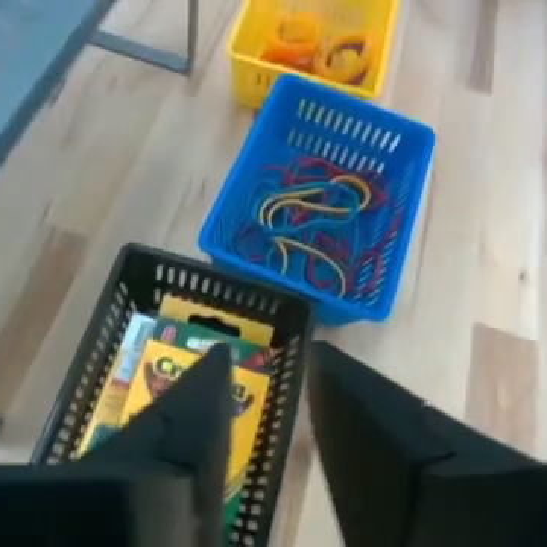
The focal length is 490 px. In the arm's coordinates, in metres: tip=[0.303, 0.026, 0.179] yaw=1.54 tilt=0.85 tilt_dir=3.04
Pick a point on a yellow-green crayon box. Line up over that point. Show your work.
Yellow-green crayon box: at (163, 363)
Spot straight below the gripper: (221, 473)
Gap right in the image: about -0.035 m
Gap up in the image: about 0.053 m
Image right, in the arm's axes = (cos(yaw), sin(yaw)) = (cos(1.54), sin(1.54)) = (0.031, 1.000)
Image up, in the arm's axes = (-sin(yaw), cos(yaw)) = (-1.000, 0.031)
Move = gap right * image right + gap up * image up = -0.035 * (0.031, 1.000) + 0.053 * (-1.000, 0.031) = (-0.054, -0.033) m
New position = tip + move = (0.303, 0.026) + (-0.054, -0.033) = (0.249, -0.007) m
Length of the move = sqrt((-0.054)^2 + (-0.033)^2) = 0.063 m
Lined up before the move (within 0.02 m)? 0.063 >= 0.02, so no
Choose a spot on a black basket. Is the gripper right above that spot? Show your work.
Black basket: at (154, 274)
Spot straight below the gripper: (221, 473)
Gap right in the image: about -0.043 m
Gap up in the image: about 0.103 m
Image right, in the arm's axes = (cos(yaw), sin(yaw)) = (cos(1.54), sin(1.54)) = (0.031, 1.000)
Image up, in the arm's axes = (-sin(yaw), cos(yaw)) = (-1.000, 0.031)
Move = gap right * image right + gap up * image up = -0.043 * (0.031, 1.000) + 0.103 * (-1.000, 0.031) = (-0.104, -0.040) m
New position = tip + move = (0.303, 0.026) + (-0.104, -0.040) = (0.199, -0.014) m
Length of the move = sqrt((-0.104)^2 + (-0.040)^2) = 0.111 m
Lined up (within 0.02 m)? 0.111 >= 0.02, so no
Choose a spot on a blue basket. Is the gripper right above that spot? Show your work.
Blue basket: at (319, 123)
Spot straight below the gripper: (221, 473)
Gap right in the image: about 0.066 m
Gap up in the image: about 0.233 m
Image right, in the arm's axes = (cos(yaw), sin(yaw)) = (cos(1.54), sin(1.54)) = (0.031, 1.000)
Image up, in the arm's axes = (-sin(yaw), cos(yaw)) = (-1.000, 0.031)
Move = gap right * image right + gap up * image up = 0.066 * (0.031, 1.000) + 0.233 * (-1.000, 0.031) = (-0.231, 0.073) m
New position = tip + move = (0.303, 0.026) + (-0.231, 0.073) = (0.072, 0.099) m
Length of the move = sqrt((-0.231)^2 + 0.073^2) = 0.242 m
Lined up (within 0.02 m)? 0.242 >= 0.02, so no
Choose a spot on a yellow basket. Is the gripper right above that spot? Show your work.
Yellow basket: at (254, 85)
Spot straight below the gripper: (221, 473)
Gap right in the image: about 0.019 m
Gap up in the image: about 0.267 m
Image right, in the arm's axes = (cos(yaw), sin(yaw)) = (cos(1.54), sin(1.54)) = (0.031, 1.000)
Image up, in the arm's axes = (-sin(yaw), cos(yaw)) = (-1.000, 0.031)
Move = gap right * image right + gap up * image up = 0.019 * (0.031, 1.000) + 0.267 * (-1.000, 0.031) = (-0.266, 0.027) m
New position = tip + move = (0.303, 0.026) + (-0.266, 0.027) = (0.037, 0.053) m
Length of the move = sqrt((-0.266)^2 + 0.027^2) = 0.267 m
Lined up (within 0.02 m)? 0.267 >= 0.02, so no
